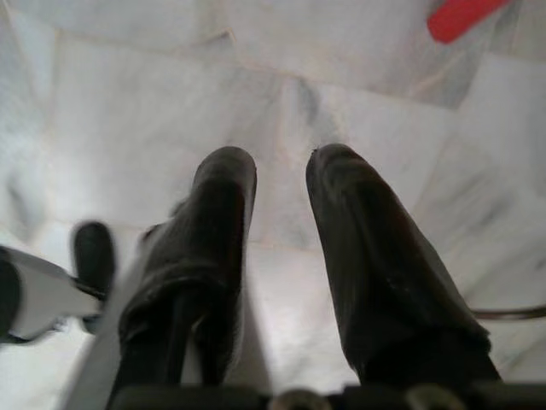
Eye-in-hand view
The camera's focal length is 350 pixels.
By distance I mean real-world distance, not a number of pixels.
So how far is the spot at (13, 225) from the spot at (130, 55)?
35.8 centimeters
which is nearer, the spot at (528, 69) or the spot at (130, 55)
the spot at (130, 55)
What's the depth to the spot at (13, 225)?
58.7 centimeters
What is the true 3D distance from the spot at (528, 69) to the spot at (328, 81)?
45.0 centimeters
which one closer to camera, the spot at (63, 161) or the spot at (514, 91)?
the spot at (63, 161)
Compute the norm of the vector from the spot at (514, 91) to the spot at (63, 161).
90.2 centimeters
